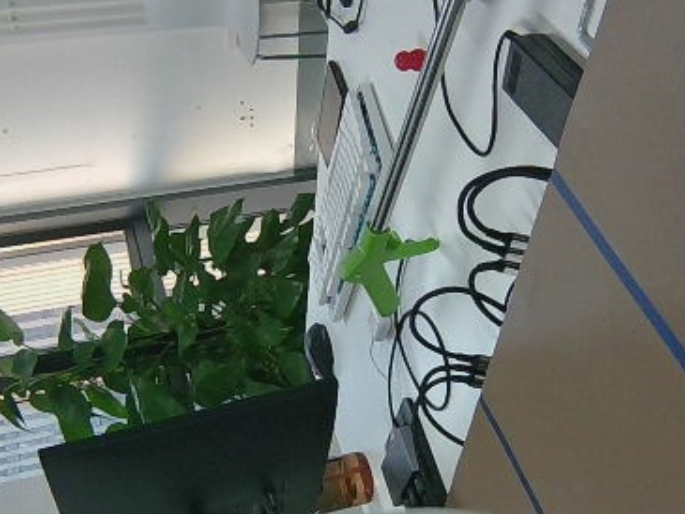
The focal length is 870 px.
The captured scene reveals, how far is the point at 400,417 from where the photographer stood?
45.64 inches

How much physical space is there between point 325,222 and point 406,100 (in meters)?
0.381

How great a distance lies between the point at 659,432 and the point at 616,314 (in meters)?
0.073

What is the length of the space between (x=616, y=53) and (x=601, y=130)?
45mm

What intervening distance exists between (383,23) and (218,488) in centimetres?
57.3

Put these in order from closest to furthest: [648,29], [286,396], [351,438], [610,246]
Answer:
[648,29]
[610,246]
[286,396]
[351,438]

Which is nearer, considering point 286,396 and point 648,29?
point 648,29

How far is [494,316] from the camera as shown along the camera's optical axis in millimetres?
752

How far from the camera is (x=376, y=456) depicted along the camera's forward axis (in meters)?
1.360

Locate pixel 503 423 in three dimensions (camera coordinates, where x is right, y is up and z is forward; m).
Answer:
(0.130, -0.134, 0.697)

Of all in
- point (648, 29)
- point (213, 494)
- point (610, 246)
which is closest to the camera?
point (648, 29)

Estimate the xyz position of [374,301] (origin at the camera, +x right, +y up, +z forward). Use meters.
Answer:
(0.036, -0.050, 0.988)

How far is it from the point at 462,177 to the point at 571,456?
362 millimetres

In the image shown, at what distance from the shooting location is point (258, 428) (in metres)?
0.954

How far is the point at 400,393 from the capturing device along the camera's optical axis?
1169 millimetres

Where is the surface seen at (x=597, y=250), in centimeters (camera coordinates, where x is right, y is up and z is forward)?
(15.4, 0.4, 52.5)

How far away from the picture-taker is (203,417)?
904mm

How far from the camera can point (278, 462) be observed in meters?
1.019

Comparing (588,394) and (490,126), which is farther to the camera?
(490,126)

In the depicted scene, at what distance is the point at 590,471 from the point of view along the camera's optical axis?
0.575m

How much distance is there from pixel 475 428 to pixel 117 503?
0.442 m

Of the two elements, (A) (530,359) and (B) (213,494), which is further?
(B) (213,494)

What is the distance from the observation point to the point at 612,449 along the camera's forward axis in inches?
21.41
